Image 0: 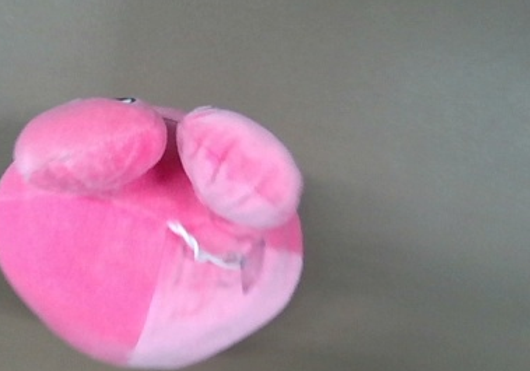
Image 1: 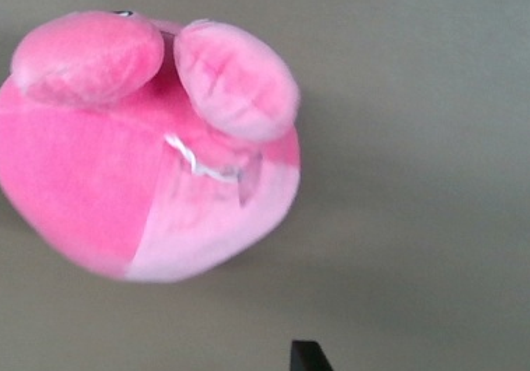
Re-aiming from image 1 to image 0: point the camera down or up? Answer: up
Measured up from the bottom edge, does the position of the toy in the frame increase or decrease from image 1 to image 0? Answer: decrease
